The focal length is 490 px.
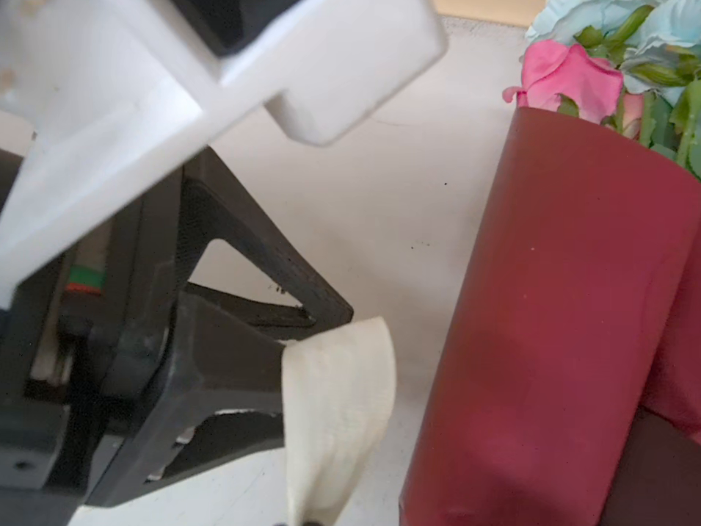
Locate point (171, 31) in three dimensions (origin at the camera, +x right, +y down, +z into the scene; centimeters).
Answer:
(-2.5, -3.0, 6.6)

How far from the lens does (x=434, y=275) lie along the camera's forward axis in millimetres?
277

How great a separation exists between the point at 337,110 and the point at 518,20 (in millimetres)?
440

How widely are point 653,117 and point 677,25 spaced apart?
0.129 feet

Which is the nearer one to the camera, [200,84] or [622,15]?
[200,84]

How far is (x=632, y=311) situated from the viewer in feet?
0.59

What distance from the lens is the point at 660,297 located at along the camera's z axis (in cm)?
18.2

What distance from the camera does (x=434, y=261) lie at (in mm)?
283

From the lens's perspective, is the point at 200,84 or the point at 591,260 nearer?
the point at 200,84

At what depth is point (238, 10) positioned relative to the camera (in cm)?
7.0

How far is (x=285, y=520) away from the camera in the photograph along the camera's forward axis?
207 mm

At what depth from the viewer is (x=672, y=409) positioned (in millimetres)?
178

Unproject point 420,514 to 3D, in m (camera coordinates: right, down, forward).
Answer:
(0.023, 0.080, 0.169)

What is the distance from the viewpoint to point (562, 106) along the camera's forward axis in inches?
9.98

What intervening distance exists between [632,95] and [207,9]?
0.27 metres

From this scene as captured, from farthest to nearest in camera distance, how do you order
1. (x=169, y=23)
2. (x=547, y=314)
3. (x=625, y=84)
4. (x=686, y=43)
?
(x=625, y=84)
(x=686, y=43)
(x=547, y=314)
(x=169, y=23)

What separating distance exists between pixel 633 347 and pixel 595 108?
5.19 inches

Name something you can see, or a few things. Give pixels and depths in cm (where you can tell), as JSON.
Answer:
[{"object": "cream printed ribbon", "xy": [338, 405]}, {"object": "shiny red wrapping sheet", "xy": [568, 337], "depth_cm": 17.9}]
